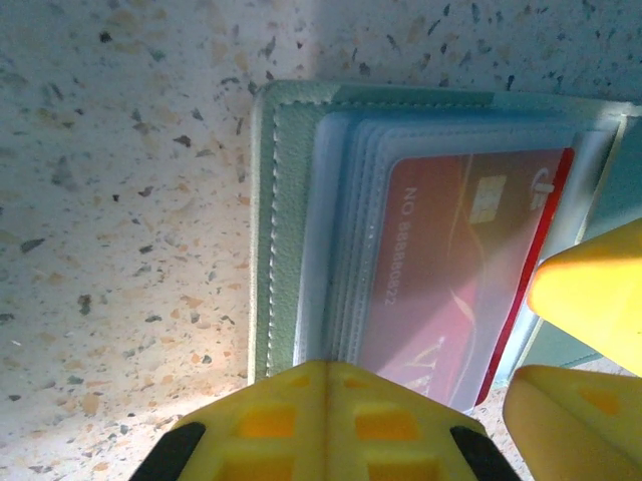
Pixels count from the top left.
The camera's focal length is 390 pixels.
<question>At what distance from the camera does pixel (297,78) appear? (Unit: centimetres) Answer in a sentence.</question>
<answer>Pixel (297,78) lies at roughly 7.1 centimetres from the camera.</answer>
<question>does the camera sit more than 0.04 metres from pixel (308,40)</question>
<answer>yep</answer>
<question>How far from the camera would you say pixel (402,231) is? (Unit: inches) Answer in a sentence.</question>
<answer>The z-distance from the camera to pixel (402,231) is 3.0 inches.</answer>
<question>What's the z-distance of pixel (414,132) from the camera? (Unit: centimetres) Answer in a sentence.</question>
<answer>Seen from the camera, pixel (414,132) lies at a depth of 7.0 centimetres.</answer>
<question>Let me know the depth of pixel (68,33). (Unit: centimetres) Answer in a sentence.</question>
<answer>The distance from the camera to pixel (68,33) is 5.5 centimetres.</answer>
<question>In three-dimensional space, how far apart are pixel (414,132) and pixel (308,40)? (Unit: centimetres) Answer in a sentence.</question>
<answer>In the real scene, pixel (414,132) and pixel (308,40) are separated by 2.5 centimetres, point to point.</answer>
